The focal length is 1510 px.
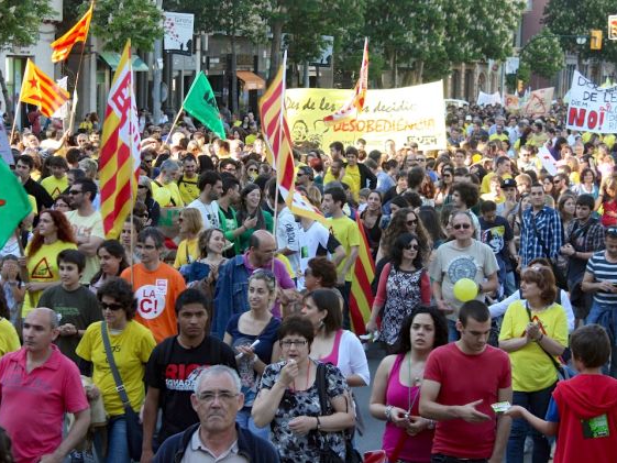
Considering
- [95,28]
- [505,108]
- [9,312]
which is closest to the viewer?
[9,312]

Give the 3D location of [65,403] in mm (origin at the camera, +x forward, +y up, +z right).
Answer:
(7348, -833, -1181)

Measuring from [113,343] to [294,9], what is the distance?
39189 millimetres

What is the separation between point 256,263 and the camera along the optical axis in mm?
10077

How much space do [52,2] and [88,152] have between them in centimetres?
2237

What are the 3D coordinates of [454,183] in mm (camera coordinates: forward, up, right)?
(15151, 487, 1471)

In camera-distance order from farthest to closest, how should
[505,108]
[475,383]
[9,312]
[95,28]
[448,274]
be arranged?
[505,108], [95,28], [448,274], [9,312], [475,383]

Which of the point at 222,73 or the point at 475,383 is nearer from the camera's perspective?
the point at 475,383

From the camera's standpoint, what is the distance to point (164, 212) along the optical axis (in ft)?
46.1

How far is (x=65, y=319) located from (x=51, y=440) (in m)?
1.67

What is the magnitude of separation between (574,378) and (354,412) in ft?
3.50

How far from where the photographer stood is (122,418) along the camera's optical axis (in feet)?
26.7

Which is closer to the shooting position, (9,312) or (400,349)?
(400,349)

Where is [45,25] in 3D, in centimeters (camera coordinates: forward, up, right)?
(4278, 582, -743)

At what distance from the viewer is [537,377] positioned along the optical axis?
8824 millimetres

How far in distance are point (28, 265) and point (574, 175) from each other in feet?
35.7

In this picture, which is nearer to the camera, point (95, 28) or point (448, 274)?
point (448, 274)

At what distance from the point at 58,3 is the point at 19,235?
101ft

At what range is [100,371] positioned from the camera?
8214 millimetres

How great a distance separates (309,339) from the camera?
714 centimetres

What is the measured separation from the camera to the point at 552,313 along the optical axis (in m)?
9.13

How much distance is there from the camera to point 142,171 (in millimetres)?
16656

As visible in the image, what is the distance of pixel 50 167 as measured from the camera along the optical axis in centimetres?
1580
